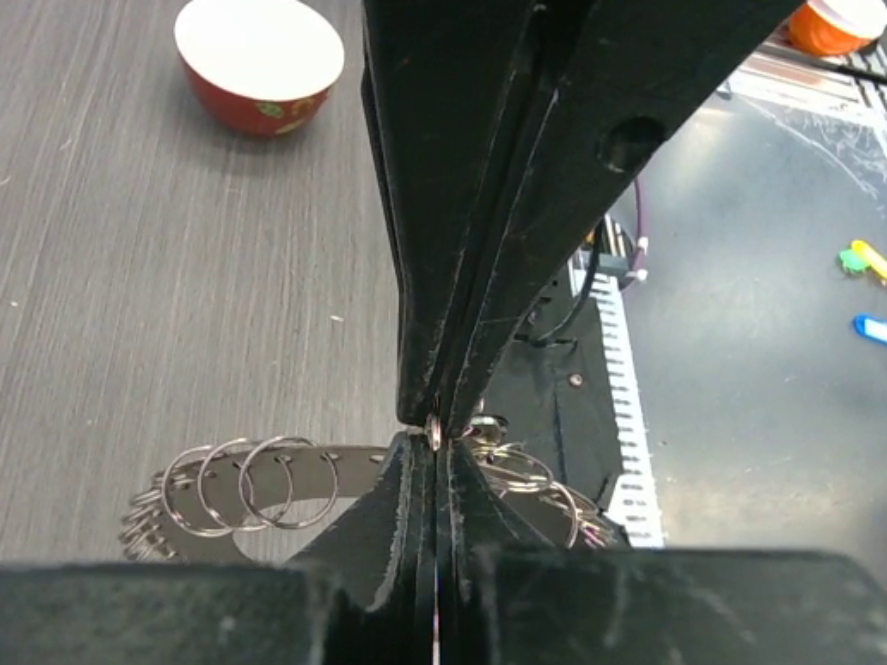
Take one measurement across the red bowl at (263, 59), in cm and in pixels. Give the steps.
True size ≈ 11.6 cm
Edge pixels: (177, 20), (328, 96)
Size in the image = √((328 − 177)² + (96 − 20)²) = 169 px
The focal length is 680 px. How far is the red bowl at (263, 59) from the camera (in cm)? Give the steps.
Depth = focal length × true size / size in the image = 680 × 11.6 / 169 = 46.7 cm
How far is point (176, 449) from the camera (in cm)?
38.6
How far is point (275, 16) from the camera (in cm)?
50.6
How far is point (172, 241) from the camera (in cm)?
44.9
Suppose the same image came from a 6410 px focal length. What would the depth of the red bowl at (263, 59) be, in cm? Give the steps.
Depth = focal length × true size / size in the image = 6410 × 11.6 / 169 = 440.0 cm
